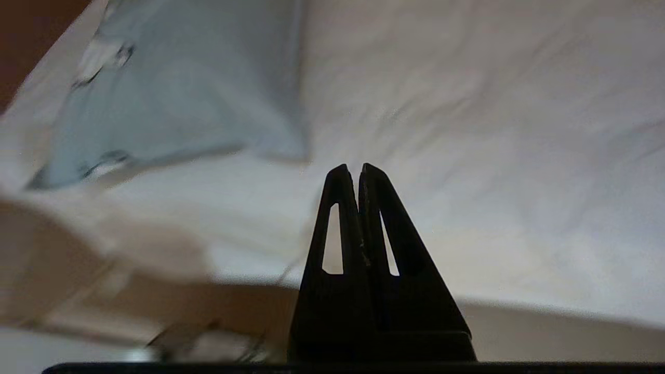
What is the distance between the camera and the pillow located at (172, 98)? 38.1 centimetres
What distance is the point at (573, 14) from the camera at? 53.2 centimetres
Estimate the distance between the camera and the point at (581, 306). 41.0 centimetres
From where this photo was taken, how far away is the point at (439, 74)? 50.5 centimetres
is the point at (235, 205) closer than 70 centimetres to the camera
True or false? true
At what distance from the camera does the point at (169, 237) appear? 50.1 centimetres
